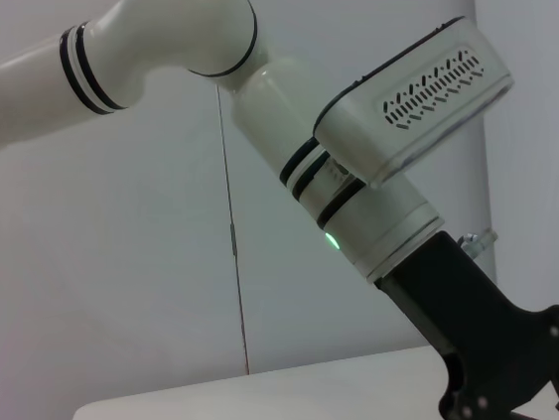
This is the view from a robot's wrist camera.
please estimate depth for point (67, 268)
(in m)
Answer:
about 0.765m
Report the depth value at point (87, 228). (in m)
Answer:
about 0.764m
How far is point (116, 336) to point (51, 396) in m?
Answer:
about 0.111m
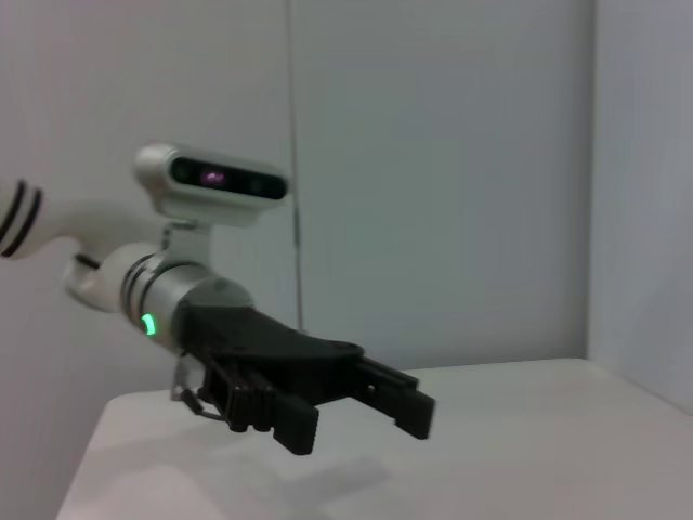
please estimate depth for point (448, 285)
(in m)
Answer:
about 0.821m
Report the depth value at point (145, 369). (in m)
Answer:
about 0.769m
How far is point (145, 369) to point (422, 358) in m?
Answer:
about 0.337m
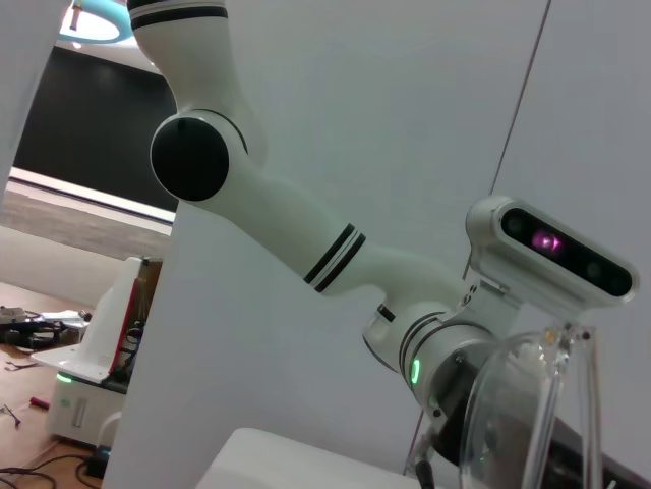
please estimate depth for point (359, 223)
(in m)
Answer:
about 0.774m
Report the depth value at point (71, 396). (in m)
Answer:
about 1.952m
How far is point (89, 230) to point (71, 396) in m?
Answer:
about 2.892m
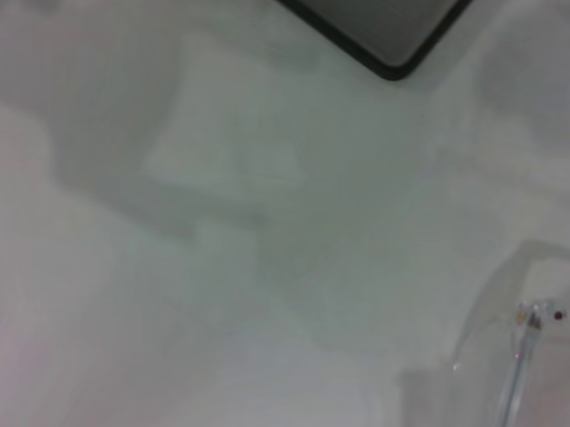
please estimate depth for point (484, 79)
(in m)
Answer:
about 0.241m
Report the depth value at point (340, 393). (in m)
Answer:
about 0.237m
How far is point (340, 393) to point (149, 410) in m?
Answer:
about 0.077m
